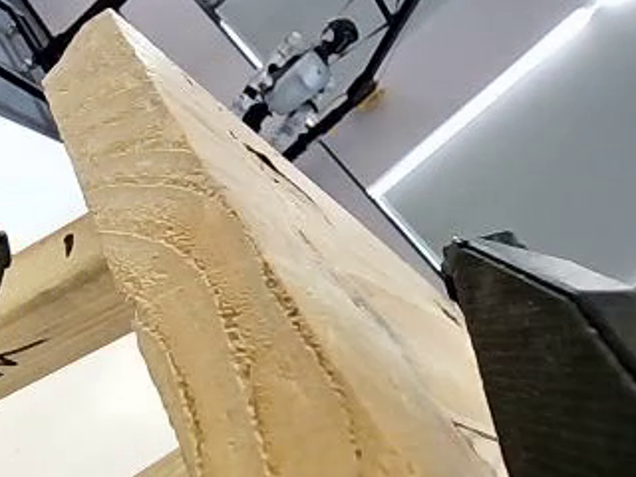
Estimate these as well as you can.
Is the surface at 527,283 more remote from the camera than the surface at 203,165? Nope.
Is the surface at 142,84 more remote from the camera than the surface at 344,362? Yep.
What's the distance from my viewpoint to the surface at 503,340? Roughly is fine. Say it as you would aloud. Eighty-nine millimetres.
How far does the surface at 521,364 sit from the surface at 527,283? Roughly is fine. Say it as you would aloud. Eleven millimetres.
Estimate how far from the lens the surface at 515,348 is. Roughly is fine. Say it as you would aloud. Eighty-five millimetres.
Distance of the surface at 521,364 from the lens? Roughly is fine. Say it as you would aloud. Eighty-three millimetres.
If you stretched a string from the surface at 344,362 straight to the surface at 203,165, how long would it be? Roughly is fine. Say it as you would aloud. Forty-seven millimetres.
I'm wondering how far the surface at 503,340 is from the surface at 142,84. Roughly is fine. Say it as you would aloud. Ninety-two millimetres.
